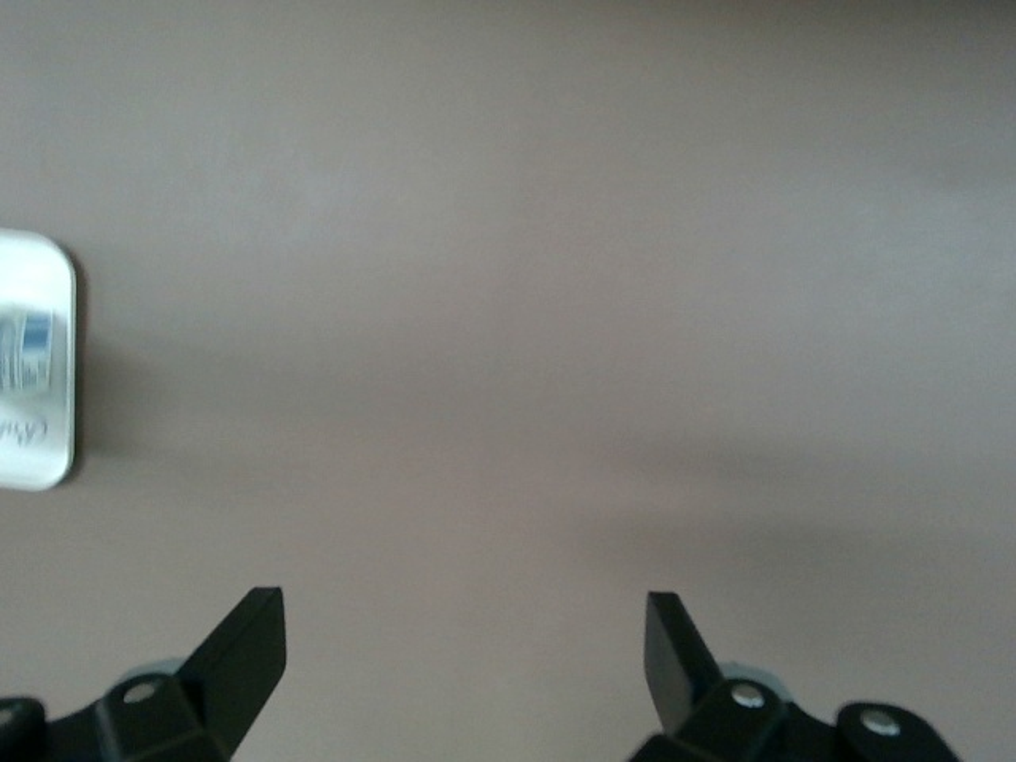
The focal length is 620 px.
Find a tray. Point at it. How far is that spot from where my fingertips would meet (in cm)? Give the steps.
Where the fingertips would meet: at (471, 607), depth ≈ 16.4 cm
Tray: at (48, 459), depth ≈ 54.2 cm
Ahead = object depth - fingertip depth = 54.2 - 16.4 = 37.8 cm
Right of the fingertips ≈ -40.2 cm
Down from the fingertips ≈ 0.8 cm
Distance = √(ahead² + right² + down²) = √(37.8² + (-40.2)² + 0.8²) = 55.2 cm
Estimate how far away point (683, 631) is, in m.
0.13
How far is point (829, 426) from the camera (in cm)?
53.3
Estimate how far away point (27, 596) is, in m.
0.57
